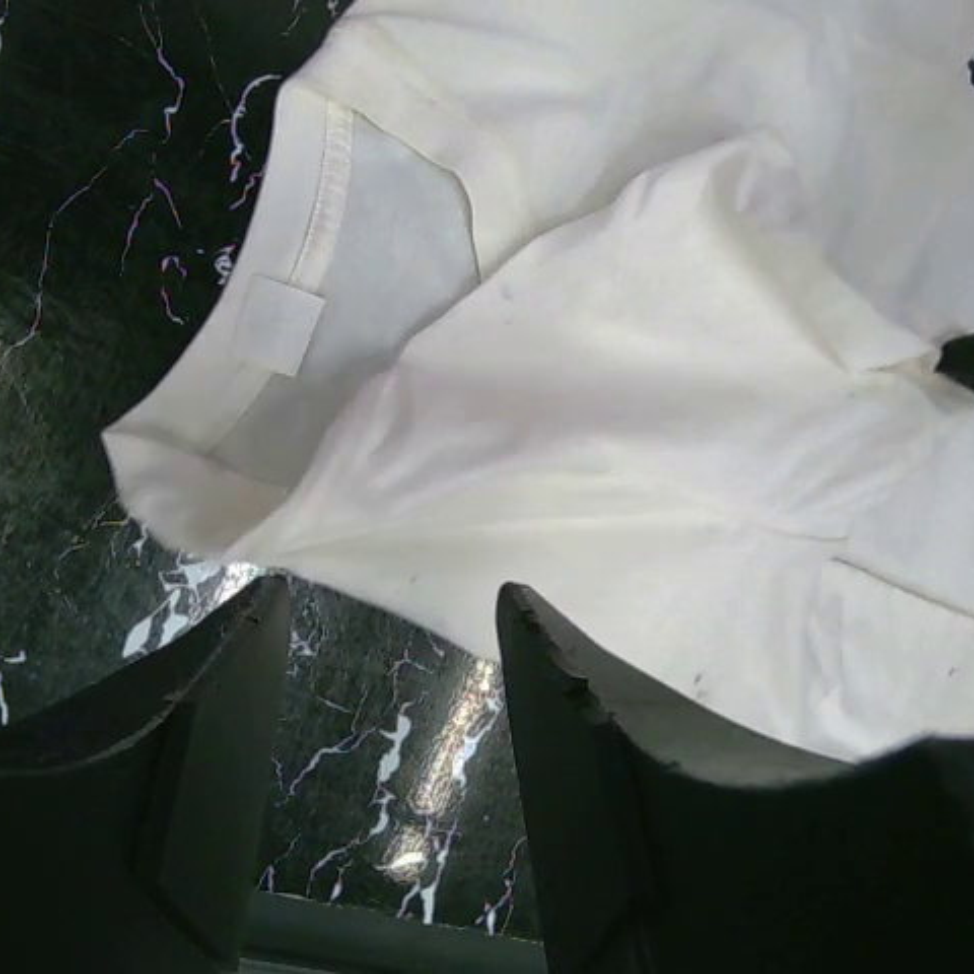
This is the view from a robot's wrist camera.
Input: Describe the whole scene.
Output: A rumpled white shirt lies on a dark, glossy surface with white marble-like veins. Two dark gripper fingers reach in from the bottom of the view, near the edge of the fabric. Light reflects off the shiny surface between the fingers.
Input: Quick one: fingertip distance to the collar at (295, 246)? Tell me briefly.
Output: It's 0.173 m.
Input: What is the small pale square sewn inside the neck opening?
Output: It is a blank-looking clothing label.
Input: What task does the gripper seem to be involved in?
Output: Handling or folding a garment
